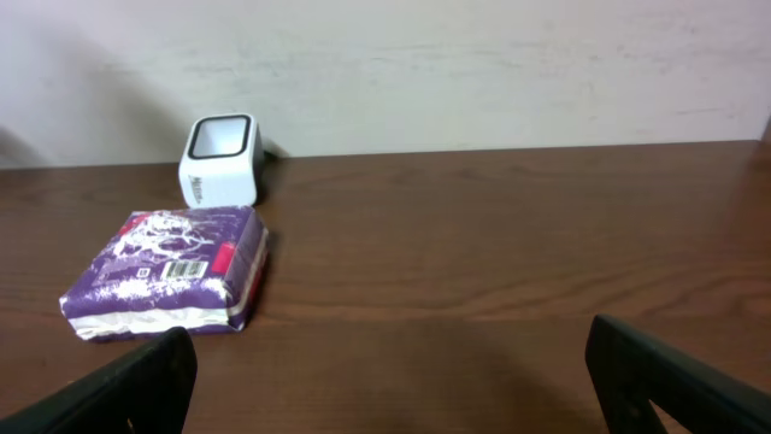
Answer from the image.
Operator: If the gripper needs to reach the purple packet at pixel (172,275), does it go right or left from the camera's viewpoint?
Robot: Left.
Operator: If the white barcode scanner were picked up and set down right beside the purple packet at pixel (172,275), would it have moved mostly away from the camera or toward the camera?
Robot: Toward the camera.
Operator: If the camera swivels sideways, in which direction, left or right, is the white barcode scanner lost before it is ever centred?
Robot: Right.
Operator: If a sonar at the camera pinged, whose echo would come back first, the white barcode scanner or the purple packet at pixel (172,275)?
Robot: The purple packet.
